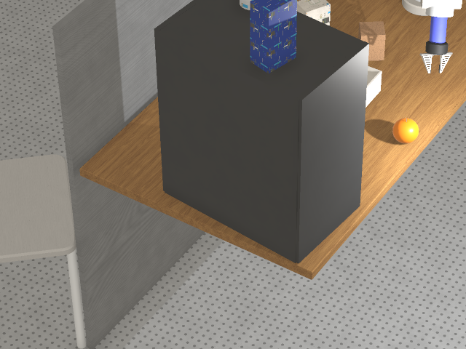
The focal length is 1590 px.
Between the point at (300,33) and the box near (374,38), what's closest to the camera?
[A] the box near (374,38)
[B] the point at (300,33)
B
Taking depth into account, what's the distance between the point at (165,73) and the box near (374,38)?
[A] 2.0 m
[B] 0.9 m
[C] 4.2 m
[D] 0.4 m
B
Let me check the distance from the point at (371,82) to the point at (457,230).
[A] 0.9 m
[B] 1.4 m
A
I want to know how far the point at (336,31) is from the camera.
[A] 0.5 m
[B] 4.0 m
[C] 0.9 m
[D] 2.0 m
B
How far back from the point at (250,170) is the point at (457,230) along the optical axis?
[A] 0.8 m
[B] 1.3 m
B
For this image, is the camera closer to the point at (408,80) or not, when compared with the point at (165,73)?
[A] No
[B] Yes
A
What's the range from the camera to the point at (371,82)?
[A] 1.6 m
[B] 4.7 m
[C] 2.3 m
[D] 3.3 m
B
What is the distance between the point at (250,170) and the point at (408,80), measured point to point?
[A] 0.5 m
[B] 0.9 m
B
